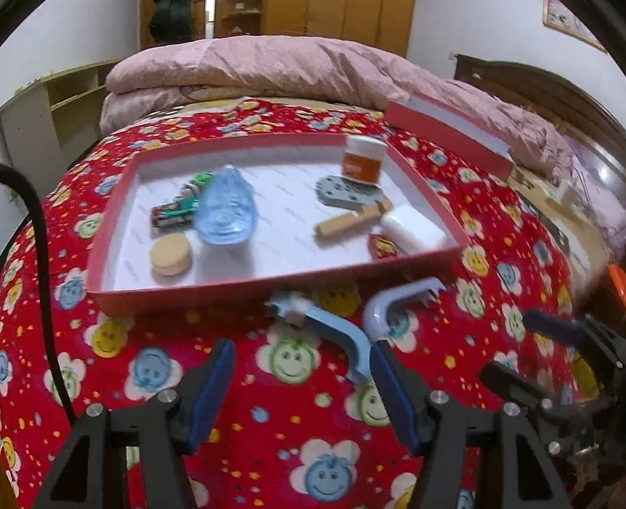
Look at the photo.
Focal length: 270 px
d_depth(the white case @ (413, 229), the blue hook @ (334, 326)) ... 58 mm
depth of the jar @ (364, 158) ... 231 mm
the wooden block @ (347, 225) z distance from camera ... 202 mm
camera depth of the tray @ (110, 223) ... 157 mm
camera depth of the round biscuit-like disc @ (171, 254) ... 159 mm
